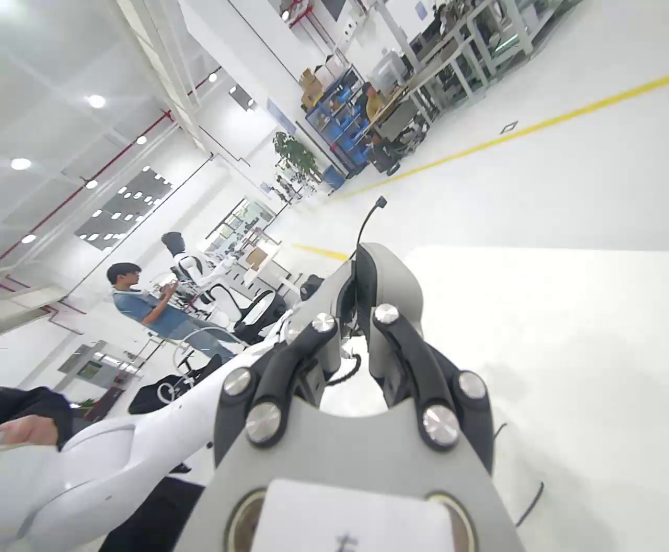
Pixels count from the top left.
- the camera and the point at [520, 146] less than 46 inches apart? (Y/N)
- N
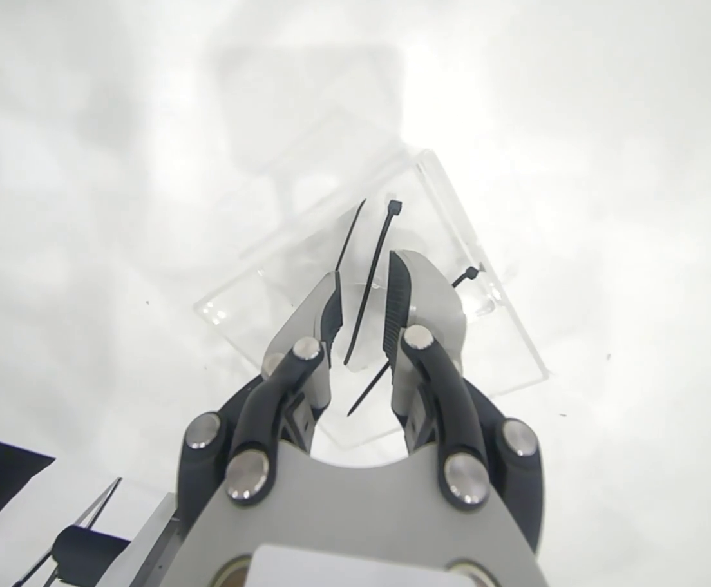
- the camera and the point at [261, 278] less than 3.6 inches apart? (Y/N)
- N
